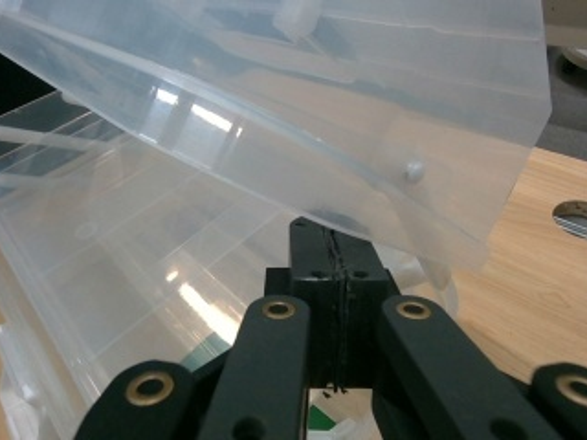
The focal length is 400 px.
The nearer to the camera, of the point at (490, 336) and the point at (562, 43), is the point at (490, 336).
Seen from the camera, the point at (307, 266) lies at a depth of 9 cm.
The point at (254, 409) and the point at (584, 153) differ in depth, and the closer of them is the point at (254, 409).
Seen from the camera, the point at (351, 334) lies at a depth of 8 cm.
